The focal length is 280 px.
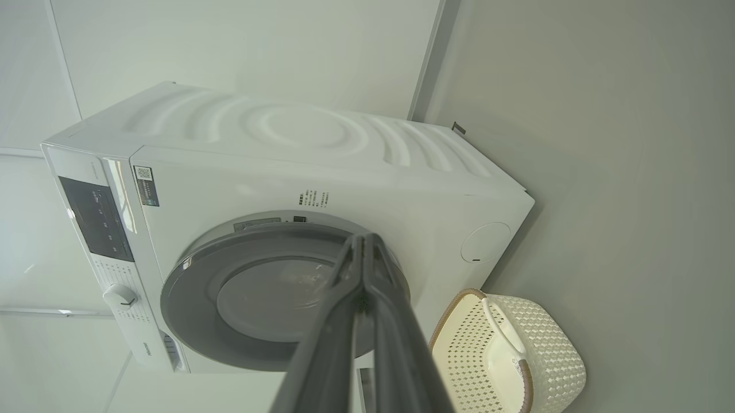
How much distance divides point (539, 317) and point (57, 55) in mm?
1294

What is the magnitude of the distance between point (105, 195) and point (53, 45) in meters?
0.746

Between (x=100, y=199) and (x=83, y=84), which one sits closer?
(x=100, y=199)

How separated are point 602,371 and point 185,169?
60.2cm

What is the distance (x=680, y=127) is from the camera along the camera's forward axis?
0.285 m

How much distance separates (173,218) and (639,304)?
1.996 ft

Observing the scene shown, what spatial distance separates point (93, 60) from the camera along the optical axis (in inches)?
30.85

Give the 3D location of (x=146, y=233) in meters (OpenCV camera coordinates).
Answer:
(-0.319, 0.041, 0.405)

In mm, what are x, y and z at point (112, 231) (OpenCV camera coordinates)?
(-370, 39, 404)

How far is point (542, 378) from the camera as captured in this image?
35.7cm

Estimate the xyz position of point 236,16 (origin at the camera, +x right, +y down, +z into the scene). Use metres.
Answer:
(-0.366, -0.533, 0.788)

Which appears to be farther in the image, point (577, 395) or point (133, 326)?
point (133, 326)

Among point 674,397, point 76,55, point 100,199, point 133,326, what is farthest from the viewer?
point 76,55

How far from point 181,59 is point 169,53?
0.115 feet

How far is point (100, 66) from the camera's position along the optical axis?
31.39 inches

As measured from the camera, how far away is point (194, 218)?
39.2 centimetres

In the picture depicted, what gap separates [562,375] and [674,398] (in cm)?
11.3

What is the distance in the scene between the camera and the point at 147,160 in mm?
349

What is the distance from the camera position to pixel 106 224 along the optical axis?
397 mm

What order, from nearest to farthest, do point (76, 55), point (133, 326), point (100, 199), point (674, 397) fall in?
point (674, 397) → point (100, 199) → point (133, 326) → point (76, 55)

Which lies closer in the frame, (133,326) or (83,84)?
(133,326)

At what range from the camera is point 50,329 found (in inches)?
42.01

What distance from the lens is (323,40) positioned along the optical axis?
2.860 ft
